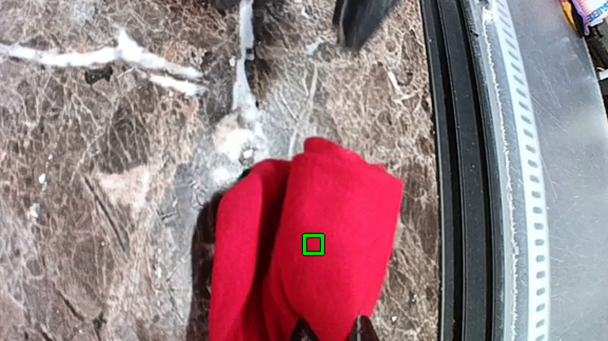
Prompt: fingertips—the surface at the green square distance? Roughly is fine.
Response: around 3 cm

